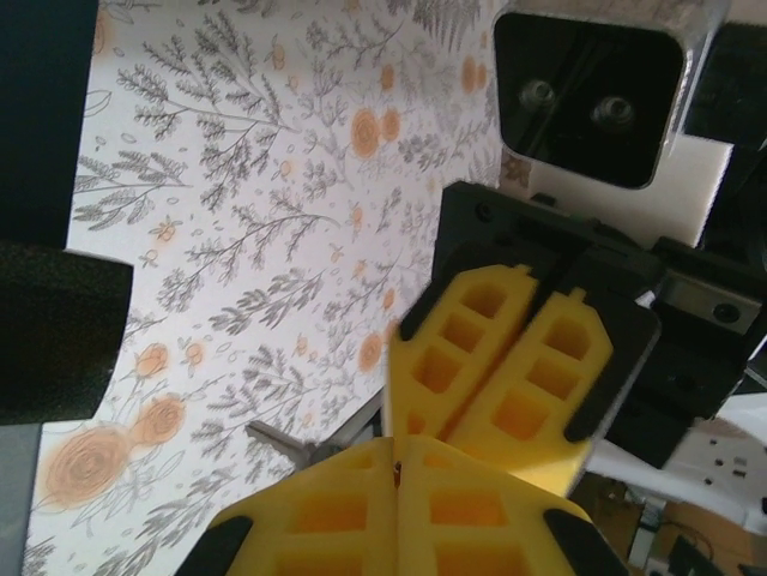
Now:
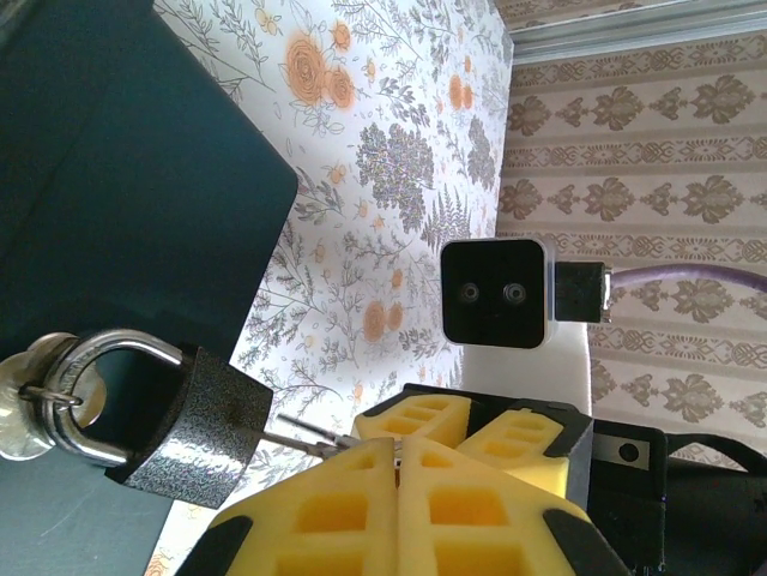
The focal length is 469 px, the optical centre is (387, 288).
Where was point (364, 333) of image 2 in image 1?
[355, 148]
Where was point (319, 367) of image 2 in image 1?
[305, 195]
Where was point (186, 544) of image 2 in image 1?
[195, 386]
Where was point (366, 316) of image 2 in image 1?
[353, 128]
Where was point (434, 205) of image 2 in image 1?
out of view
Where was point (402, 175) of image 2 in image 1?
out of view
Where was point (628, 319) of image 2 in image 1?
hidden
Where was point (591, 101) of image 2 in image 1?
out of view
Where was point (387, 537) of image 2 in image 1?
on the gripper
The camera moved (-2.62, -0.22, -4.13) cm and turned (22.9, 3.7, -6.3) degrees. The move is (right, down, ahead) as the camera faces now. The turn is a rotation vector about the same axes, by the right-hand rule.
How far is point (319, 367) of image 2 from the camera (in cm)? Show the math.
Match in image 1: (305, 195)
Lens distortion: small
Without the rotation = (305, 195) rotated by (-22.9, -3.7, 6.3) degrees = (274, 374)
Disparity in x = 274 - 319 = -45 px
Pixels from centre = 274 - 387 = -113 px
Depth = (focal length · move right - pixels from centre · move ahead) / disparity = (469 · (-2.62) - (-113) · (-4.13)) / (-45) = (-1228.78 - 466.69) / (-45) = -1695.47 / (-45) = 37.7 cm
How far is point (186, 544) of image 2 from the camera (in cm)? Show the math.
Match in image 1: (195, 386)
Lens distortion: small
Without the rotation = (195, 386) rotated by (-22.9, -3.7, 6.3) degrees = (95, 589)
Disparity in x = 95 - 186 = -91 px
Pixels from centre = 95 - 387 = -292 px
Depth = (focal length · move right - pixels from centre · move ahead) / disparity = (469 · (-2.62) - (-292) · (-4.13)) / (-91) = (-1228.78 - 1205.96) / (-91) = -2434.74 / (-91) = 26.8 cm
